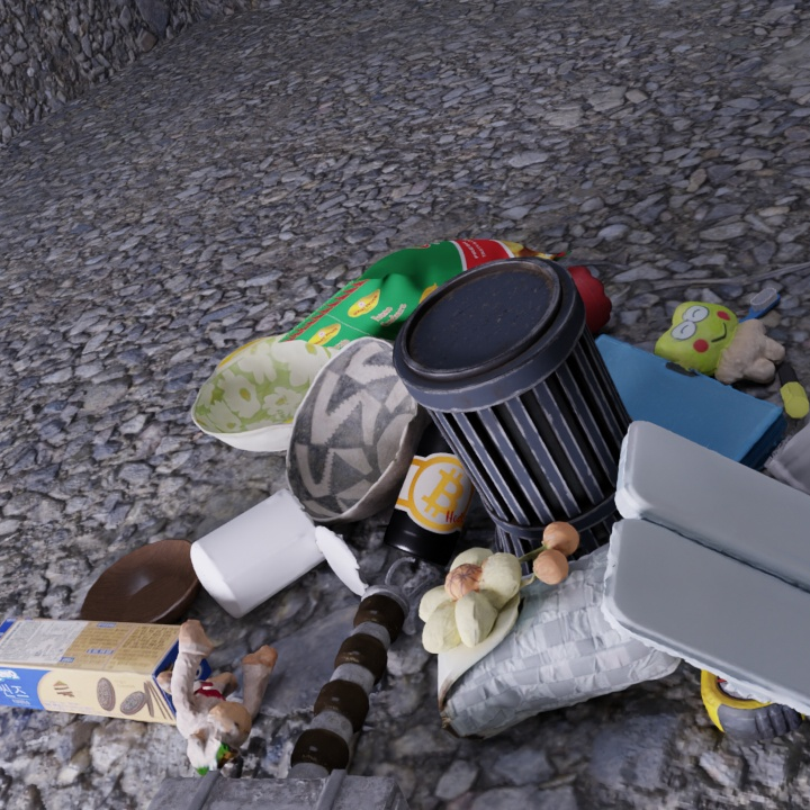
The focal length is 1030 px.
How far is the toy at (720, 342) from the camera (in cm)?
96.5
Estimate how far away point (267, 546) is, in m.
0.833
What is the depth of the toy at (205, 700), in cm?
76.9
